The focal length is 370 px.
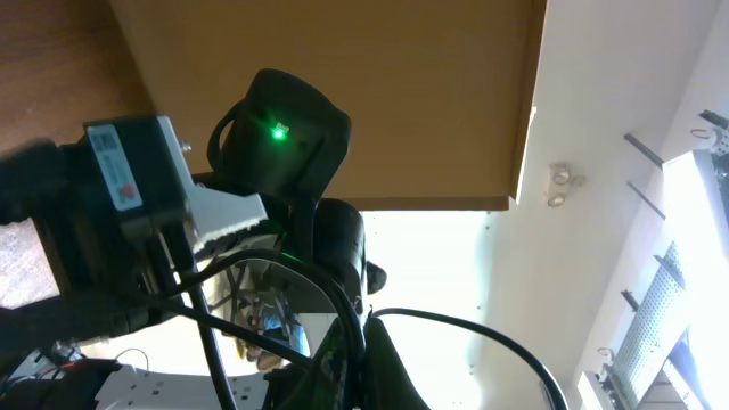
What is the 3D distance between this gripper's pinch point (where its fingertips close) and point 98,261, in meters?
0.15

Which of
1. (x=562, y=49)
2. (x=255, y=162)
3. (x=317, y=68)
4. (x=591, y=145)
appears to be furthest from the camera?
(x=591, y=145)

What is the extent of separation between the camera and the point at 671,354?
2.16 m

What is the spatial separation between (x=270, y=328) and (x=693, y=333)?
250.3cm

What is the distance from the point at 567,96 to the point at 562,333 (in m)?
2.00

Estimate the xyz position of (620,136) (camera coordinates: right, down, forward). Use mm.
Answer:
(1670, -456, 2400)

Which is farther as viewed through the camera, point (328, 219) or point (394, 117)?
point (394, 117)

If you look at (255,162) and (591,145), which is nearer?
(255,162)

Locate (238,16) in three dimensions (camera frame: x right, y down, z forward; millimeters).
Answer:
(-239, -357, 692)

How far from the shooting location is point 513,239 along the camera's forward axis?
2.77 meters

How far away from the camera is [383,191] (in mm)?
870

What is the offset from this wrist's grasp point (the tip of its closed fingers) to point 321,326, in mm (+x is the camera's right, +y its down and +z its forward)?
(-33, 60, 192)

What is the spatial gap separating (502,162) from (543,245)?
2.28 metres

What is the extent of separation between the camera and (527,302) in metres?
3.03

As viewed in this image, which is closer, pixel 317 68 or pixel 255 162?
pixel 255 162

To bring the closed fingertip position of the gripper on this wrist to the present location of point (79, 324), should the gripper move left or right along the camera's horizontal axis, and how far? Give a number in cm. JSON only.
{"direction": "left", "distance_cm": 12.3}

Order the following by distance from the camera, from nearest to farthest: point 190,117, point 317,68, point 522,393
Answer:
point 317,68
point 190,117
point 522,393

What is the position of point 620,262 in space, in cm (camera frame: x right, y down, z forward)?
(191.7, 42.7, 275.5)

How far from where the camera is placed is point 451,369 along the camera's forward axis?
3.53 m

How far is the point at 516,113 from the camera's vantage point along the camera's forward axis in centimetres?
72.6

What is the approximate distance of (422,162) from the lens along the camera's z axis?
0.81 metres

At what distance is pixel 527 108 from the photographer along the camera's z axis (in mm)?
696

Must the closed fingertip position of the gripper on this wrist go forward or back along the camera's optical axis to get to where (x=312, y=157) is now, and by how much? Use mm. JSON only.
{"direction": "forward", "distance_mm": 131}

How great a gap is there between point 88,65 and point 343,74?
449 millimetres

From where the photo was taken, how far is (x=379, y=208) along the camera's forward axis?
2.952 feet

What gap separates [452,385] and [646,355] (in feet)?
5.82

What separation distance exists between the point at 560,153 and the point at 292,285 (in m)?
2.65
